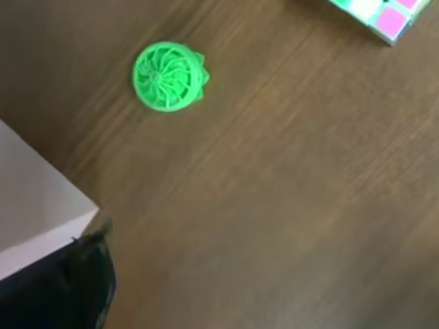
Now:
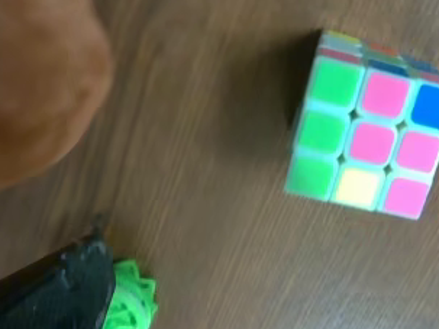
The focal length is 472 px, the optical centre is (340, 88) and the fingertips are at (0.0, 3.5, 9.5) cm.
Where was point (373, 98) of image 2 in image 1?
out of view
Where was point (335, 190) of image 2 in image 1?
[350, 2]
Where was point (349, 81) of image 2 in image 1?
out of view
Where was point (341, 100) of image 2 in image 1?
out of view
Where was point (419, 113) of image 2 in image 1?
out of view
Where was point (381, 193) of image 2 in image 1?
[377, 13]
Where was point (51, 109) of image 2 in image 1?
out of view
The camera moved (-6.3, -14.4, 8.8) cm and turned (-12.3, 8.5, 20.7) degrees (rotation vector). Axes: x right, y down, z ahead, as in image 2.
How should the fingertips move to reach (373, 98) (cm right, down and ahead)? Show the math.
Same point in image 1: out of view, so can't triangulate
Depth by eye ≈ 17.4 cm
Right of the camera = (x - centre x) * depth / focal length = (373 - 340) * 17.4 / 472 = 1.2 cm
Down from the camera = (y - centre y) * depth / focal length = (98 - 88) * 17.4 / 472 = 0.4 cm
From the fingertips = (right, down, depth) - fingertips = (1.2, 0.4, 17.4) - (0.0, 3.5, 9.5) = (1.2, -3.1, 7.9) cm
Between the fingers? no
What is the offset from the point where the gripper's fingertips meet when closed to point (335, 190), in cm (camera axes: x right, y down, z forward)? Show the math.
Same point in image 1: (350, 2)
Lens distortion: small
Without the rotation = (350, 2) rotated by (12.3, -8.5, -20.7) degrees = (226, -93)
Shift in y = -93 - 190 = -283 px
Pixels from centre = -93 - 88 = -181 px
Depth = (focal length * move down - pixels from centre * move ahead) / shift = (472 * (-14.4) - (-181) * 8.8) / (-283) = (-6796.8 - (-1592.8)) / (-283) = -5204 / (-283) = 18.4 cm
Right of the camera = (x - centre x) * depth / focal length = (335 - 340) * 18.4 / 472 = -0.2 cm
Down from the camera = (y - centre y) * depth / focal length = (190 - 88) * 18.4 / 472 = 4.0 cm
From the fingertips = (right, down, depth) - fingertips = (-0.2, 4.0, 18.4) - (0.0, 3.5, 9.5) = (-0.2, 0.5, 8.9) cm
Between the fingers? no
